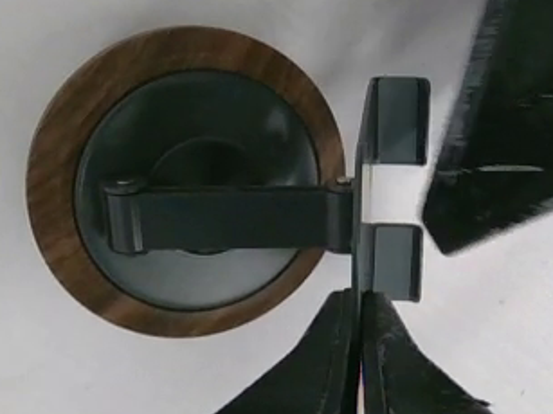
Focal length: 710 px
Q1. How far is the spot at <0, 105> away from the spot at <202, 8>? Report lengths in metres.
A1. About 0.075 metres, straight-line.

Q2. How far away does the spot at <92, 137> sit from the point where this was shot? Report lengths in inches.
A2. It's about 7.5 inches away.

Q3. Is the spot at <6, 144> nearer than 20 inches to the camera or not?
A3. yes

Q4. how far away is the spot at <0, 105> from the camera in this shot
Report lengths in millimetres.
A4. Around 249 millimetres.

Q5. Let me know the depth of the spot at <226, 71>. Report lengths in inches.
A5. 7.8 inches or so.

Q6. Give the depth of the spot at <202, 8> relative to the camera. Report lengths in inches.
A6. I'd estimate 9.2 inches.

